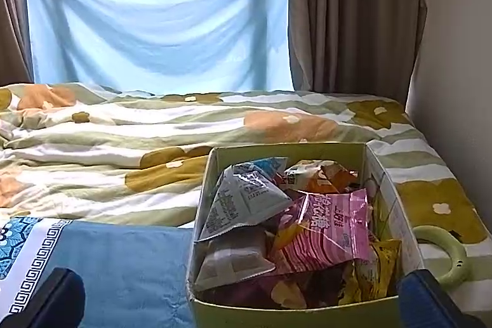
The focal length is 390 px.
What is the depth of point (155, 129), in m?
1.215
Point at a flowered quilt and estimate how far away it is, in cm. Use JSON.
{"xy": [52, 151], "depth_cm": 114.3}
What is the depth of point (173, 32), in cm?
162.8
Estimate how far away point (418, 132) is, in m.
1.178
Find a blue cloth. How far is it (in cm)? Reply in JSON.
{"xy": [179, 22], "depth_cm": 160.9}
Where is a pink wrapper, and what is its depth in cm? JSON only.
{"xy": [324, 231], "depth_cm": 38.3}
